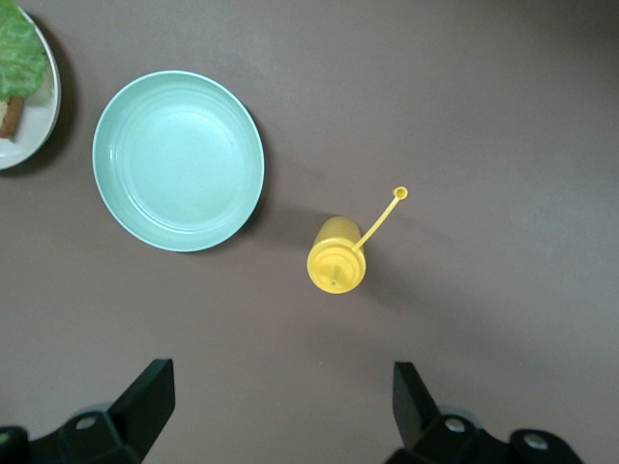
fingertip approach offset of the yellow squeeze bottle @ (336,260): 13.1 cm.
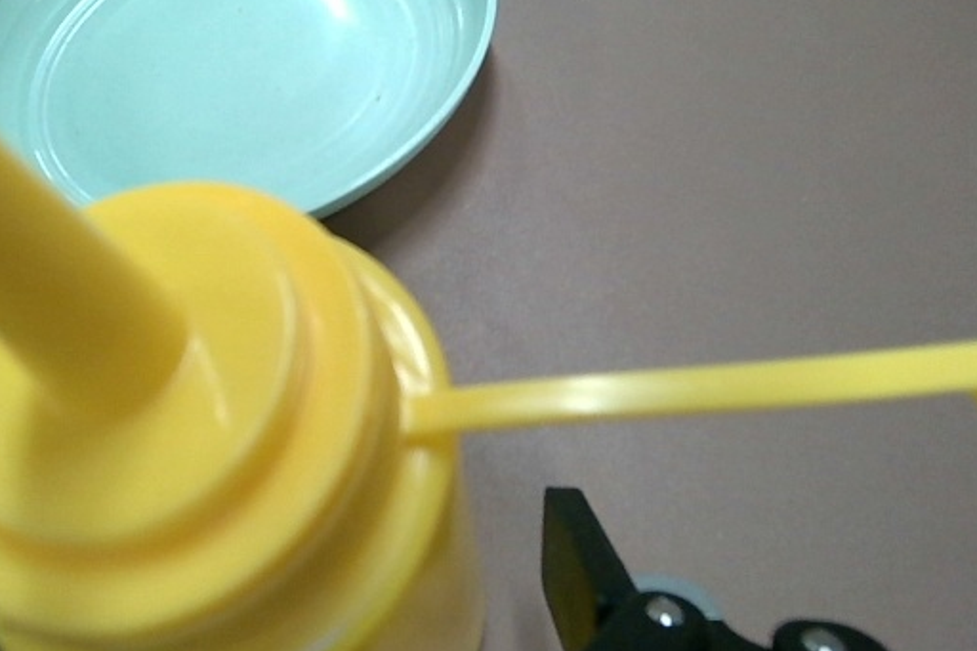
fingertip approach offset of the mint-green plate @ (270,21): 14.4 cm.
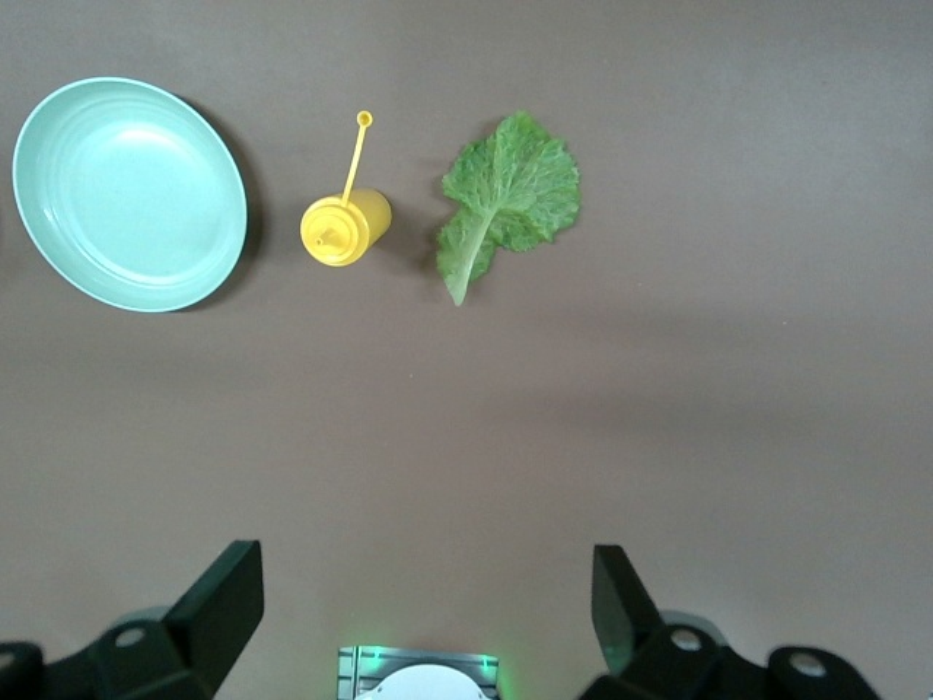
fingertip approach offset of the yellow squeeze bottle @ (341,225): 23.0 cm.
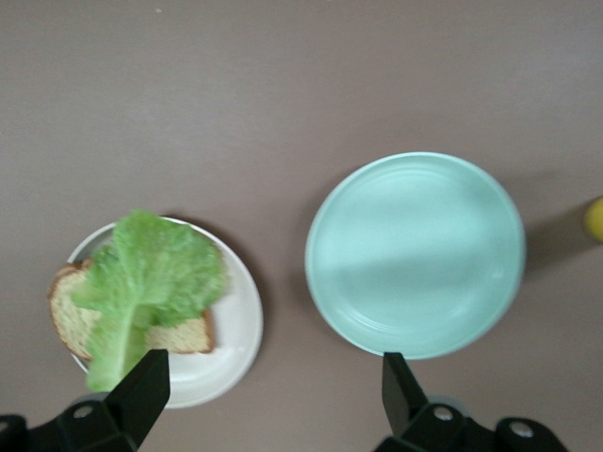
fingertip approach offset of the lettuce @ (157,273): 16.1 cm.
